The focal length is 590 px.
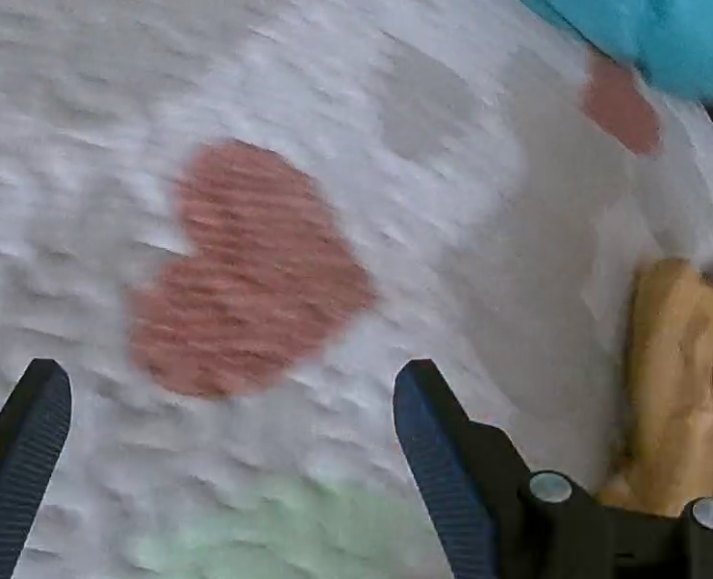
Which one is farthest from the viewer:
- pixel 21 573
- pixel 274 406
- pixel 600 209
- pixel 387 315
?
pixel 600 209

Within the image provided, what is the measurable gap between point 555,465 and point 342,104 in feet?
0.62

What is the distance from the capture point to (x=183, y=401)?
17.0cm

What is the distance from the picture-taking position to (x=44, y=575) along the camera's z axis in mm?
136

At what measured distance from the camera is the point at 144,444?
161 millimetres

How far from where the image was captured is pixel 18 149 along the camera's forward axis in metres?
0.16

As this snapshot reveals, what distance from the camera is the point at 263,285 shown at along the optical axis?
0.642ft

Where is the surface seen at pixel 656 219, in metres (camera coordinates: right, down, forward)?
(0.206, -0.040, 0.364)

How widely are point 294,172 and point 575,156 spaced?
0.637ft

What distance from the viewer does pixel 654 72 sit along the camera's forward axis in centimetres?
37.3

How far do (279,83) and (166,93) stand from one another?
0.05 m

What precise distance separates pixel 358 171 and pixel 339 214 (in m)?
0.02

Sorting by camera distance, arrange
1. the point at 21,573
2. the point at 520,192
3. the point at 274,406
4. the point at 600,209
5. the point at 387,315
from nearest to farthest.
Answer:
the point at 21,573 → the point at 274,406 → the point at 387,315 → the point at 520,192 → the point at 600,209

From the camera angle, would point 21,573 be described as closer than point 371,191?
Yes

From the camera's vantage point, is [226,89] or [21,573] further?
[226,89]

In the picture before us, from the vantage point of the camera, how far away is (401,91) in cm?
26.0

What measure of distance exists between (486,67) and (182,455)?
248 mm

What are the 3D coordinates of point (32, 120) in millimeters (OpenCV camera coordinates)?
(-101, -52, 160)

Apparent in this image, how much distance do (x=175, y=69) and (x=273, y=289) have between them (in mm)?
87

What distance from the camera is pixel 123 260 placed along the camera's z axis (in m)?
0.17

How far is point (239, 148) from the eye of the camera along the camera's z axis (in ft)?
0.67

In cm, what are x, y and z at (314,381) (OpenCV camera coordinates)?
(-1.4, 3.1, 19.8)

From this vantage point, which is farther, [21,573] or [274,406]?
[274,406]
